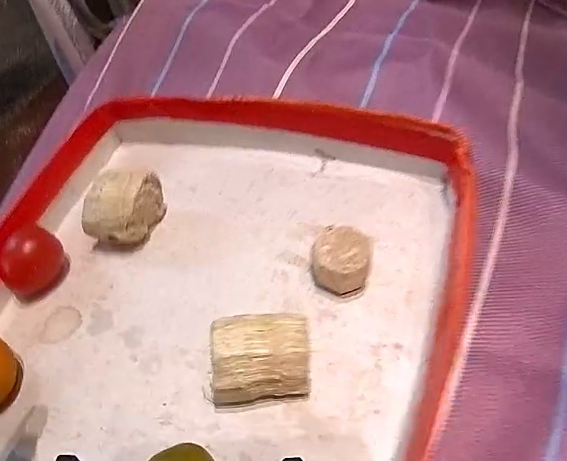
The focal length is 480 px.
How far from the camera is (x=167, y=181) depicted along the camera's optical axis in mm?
250

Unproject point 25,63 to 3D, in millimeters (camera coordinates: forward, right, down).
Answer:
(562, -328, -245)

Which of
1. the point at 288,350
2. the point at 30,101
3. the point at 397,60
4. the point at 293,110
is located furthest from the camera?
the point at 30,101

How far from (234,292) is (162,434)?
65 mm

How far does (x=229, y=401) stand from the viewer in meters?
0.157

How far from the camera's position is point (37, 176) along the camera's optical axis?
23.0cm

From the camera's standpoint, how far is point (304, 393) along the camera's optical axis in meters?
0.159

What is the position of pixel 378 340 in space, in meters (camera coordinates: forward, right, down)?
(0.174, 0.036, 0.039)

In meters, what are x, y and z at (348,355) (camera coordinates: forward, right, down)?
(0.171, 0.025, 0.044)

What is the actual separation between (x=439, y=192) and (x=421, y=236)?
29 mm

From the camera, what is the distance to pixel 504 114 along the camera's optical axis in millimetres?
246

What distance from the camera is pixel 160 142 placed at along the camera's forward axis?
0.892 feet

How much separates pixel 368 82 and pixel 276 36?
67 millimetres

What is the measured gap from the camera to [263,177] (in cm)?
24.1

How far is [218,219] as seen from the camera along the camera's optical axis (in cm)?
22.5

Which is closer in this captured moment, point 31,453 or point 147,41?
point 31,453

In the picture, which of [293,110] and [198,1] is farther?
[198,1]

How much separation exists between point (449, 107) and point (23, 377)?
24.9 cm

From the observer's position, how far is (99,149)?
10.49 inches

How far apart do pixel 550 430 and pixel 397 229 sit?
4.10 inches

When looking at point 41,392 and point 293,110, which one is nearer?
point 41,392

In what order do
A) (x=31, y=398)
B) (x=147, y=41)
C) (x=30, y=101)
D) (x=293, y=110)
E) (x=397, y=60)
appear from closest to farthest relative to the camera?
(x=31, y=398) < (x=293, y=110) < (x=397, y=60) < (x=147, y=41) < (x=30, y=101)

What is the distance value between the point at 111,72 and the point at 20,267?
6.13 inches
